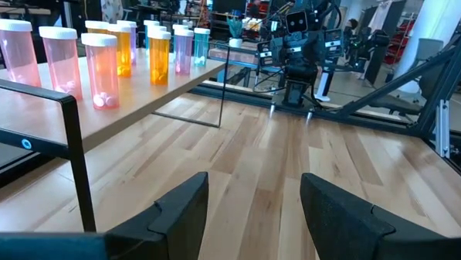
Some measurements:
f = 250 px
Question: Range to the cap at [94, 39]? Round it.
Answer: Depth: 0.20 m.

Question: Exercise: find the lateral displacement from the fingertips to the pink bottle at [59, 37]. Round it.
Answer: It's 0.15 m to the left.

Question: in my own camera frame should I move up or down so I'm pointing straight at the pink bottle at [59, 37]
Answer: Shift up, then it points at the pink bottle at [59, 37].

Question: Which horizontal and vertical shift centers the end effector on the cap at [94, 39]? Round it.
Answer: Shift it 0.13 m to the left and 0.06 m up.

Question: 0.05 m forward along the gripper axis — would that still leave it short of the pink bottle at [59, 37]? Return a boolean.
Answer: true

